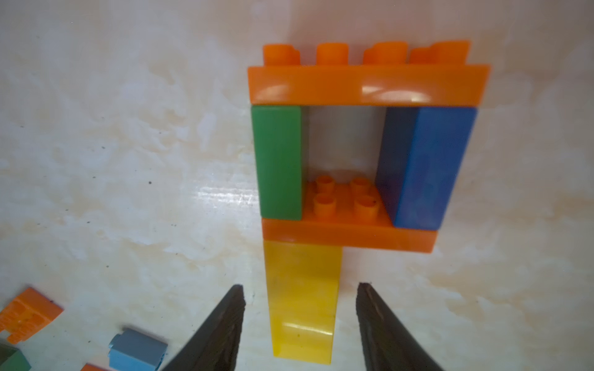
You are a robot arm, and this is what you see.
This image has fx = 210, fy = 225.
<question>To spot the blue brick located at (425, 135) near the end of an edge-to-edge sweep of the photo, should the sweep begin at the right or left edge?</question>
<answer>left</answer>
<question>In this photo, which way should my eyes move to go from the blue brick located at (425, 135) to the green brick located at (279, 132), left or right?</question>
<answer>left</answer>
